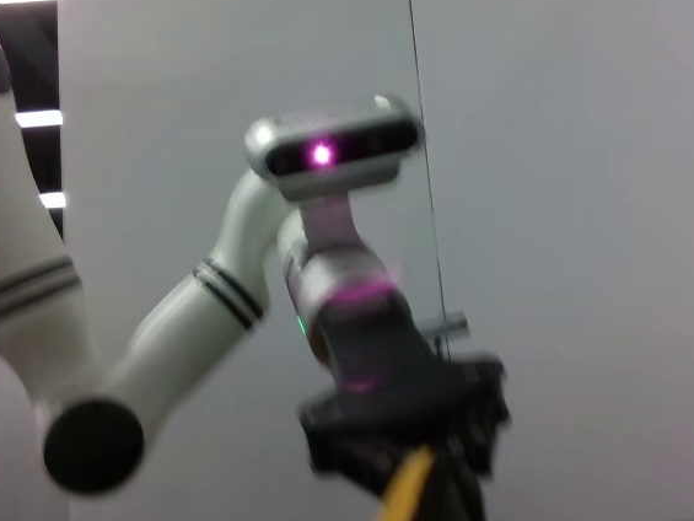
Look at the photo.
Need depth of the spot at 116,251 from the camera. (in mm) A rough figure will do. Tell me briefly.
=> About 804 millimeters from the camera.
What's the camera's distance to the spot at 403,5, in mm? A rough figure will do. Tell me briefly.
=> About 855 millimeters.
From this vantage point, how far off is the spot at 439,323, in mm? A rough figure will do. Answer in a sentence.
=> Its depth is about 806 millimeters.
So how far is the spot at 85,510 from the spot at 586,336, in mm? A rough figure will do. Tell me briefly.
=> roughly 555 millimeters
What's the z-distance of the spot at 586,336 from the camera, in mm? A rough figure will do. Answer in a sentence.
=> I'd say 807 millimeters.
